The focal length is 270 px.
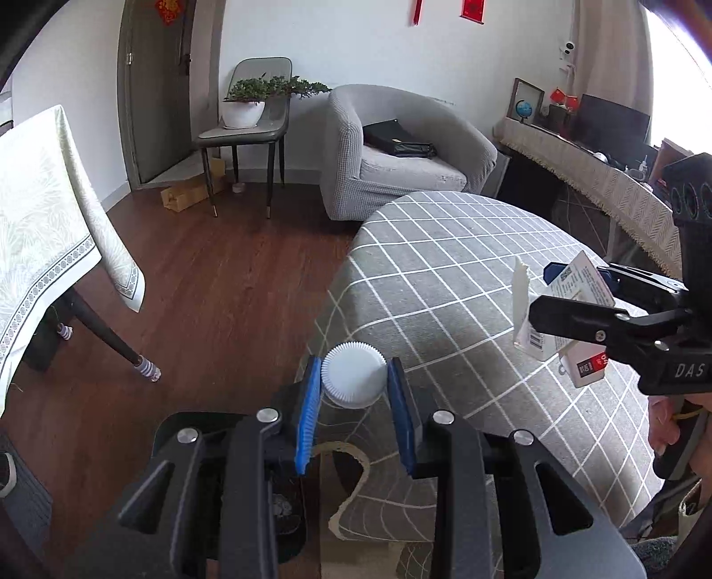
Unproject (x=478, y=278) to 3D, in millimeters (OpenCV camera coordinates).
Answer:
(115, -15, 235)

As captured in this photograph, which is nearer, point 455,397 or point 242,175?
point 455,397

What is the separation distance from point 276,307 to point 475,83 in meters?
1.636

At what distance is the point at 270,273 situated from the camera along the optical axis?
3.221 feet

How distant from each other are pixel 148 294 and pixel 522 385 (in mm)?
1120

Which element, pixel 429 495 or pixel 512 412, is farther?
pixel 512 412

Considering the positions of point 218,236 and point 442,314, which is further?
point 218,236

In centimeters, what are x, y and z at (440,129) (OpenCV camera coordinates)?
(43.1, -82.2, 113.5)

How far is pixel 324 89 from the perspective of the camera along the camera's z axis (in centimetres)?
107.4

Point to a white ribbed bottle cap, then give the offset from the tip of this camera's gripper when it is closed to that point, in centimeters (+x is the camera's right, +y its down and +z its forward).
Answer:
[354, 381], offset (0.1, 0.3, -1.4)

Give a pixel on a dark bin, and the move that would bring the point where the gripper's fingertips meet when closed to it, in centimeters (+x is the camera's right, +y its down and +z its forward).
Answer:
(285, 503), offset (-14.2, 40.0, 30.5)

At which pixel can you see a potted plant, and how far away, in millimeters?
(249, 107), 985 millimeters

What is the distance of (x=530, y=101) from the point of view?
44.37 inches

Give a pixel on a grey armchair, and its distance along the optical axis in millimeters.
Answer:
[408, 171], 977 millimeters

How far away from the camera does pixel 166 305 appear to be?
0.804 m

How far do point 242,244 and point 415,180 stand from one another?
763 mm

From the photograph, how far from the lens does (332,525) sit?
22.2 cm

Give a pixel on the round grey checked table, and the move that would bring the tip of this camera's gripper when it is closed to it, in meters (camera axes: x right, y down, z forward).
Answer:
(445, 276), offset (0.080, -0.051, 0.099)

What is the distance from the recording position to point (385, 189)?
1.005m

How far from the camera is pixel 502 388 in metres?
0.152

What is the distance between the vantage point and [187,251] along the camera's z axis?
1026mm

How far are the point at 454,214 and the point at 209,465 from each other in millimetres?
357
